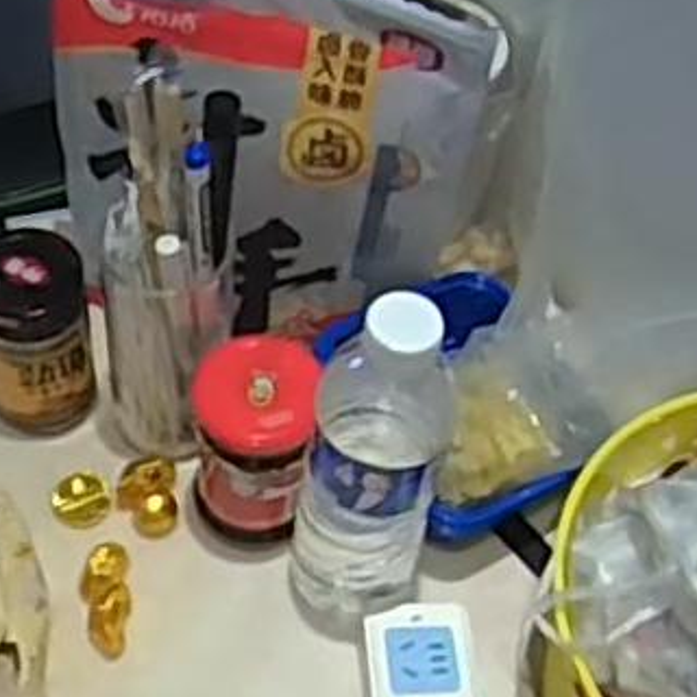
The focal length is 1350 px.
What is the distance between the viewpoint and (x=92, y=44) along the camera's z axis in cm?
68.1

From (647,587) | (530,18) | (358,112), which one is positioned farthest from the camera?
(530,18)

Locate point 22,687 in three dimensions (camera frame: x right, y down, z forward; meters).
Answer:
(-0.163, 0.169, 0.672)

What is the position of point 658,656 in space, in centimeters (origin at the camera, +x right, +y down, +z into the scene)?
(13.1, 13.0, 58.6)

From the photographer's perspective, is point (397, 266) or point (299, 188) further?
point (397, 266)

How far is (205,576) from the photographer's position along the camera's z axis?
753 mm

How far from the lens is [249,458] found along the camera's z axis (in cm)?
68.4

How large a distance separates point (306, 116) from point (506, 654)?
0.305 metres

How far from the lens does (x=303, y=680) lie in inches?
28.79

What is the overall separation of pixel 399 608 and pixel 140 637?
139 mm

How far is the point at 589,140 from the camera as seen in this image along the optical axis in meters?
0.807

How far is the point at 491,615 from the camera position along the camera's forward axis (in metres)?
0.752

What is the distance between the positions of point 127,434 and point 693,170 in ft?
1.152

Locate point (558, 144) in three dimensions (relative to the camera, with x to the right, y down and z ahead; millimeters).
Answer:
(128, -125, 829)

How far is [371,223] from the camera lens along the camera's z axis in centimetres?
73.9

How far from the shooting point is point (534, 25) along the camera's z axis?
76.4cm

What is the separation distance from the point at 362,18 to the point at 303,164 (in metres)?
0.083

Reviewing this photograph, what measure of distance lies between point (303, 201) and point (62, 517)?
0.226 metres

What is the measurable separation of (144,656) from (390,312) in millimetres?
270

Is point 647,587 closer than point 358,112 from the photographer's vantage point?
Yes

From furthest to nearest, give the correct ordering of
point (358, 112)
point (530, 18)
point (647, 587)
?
point (530, 18) > point (358, 112) > point (647, 587)

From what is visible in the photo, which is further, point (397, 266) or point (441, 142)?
point (397, 266)

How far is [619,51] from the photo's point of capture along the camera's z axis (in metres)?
0.765
